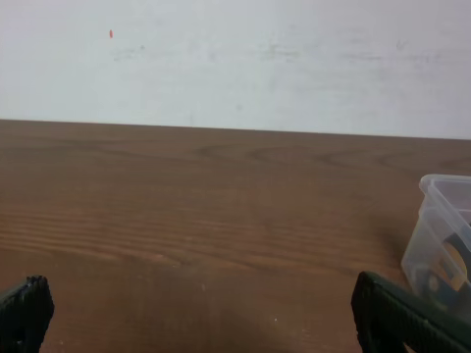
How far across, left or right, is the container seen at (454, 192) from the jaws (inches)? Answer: right 9.3
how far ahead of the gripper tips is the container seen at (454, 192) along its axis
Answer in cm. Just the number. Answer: 18.0
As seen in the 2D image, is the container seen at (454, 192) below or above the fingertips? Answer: above
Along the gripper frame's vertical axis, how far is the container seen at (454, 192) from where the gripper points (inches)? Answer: down 2.6
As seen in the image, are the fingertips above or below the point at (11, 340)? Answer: above
